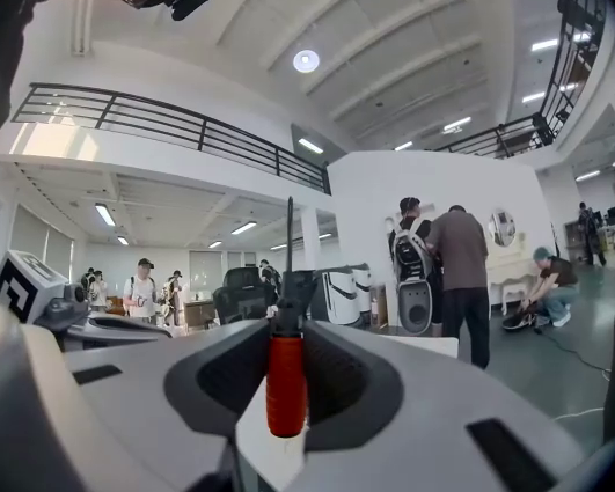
please estimate depth for the red handle near (x=287, y=382)
Give it in metres. Just the number. 0.09
Straight-line distance, point (x=405, y=266) to point (x=299, y=362)? Give it in metres. Just the number. 1.73
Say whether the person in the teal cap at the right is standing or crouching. The person in the teal cap is crouching near the floor.
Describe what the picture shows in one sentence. A gripper holds a screwdriver with a red handle in a large white room where several people are standing or crouching beneath a railed upper level.
Any idea how far point (x=305, y=146) is from the red handle near (x=287, y=382)? Give it in metres. Just the number. 6.75
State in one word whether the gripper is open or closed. Closed
